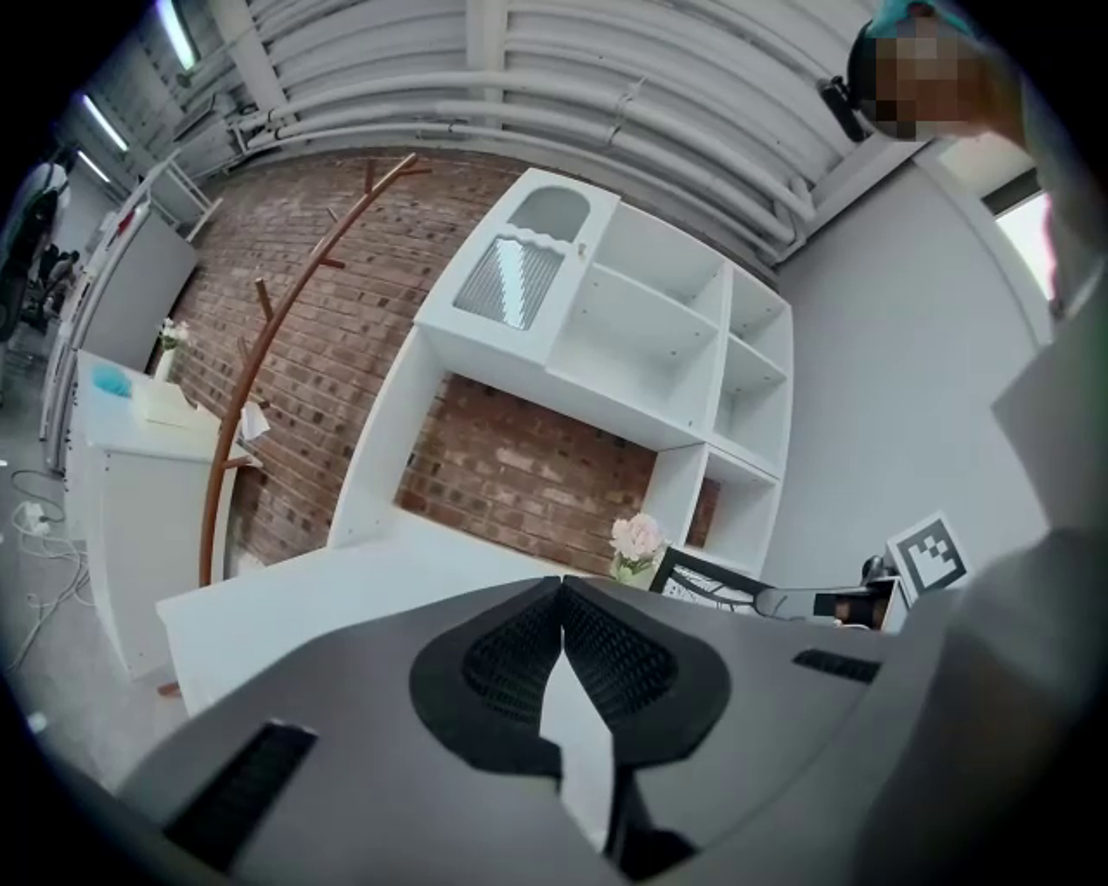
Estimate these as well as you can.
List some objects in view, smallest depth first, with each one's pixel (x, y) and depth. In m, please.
- pink flower: [639, 539], 0.493 m
- white shelf cabinet: [570, 298], 0.540 m

